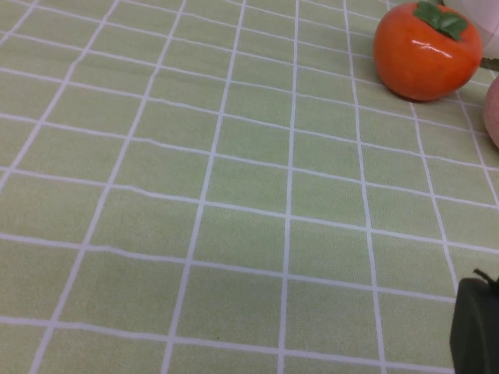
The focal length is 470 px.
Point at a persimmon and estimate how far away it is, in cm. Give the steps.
Location: (426, 43)
Edges: (374, 40), (478, 64)
Apparent size = √((478 − 374)² + (64 − 40)²) = 107 px
Physical size ≈ 8.0 cm
Depth = focal length × physical size / apparent size = 470 × 8.0 / 107 = 35.1 cm
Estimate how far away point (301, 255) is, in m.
0.245
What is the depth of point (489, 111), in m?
0.339
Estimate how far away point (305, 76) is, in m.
0.360
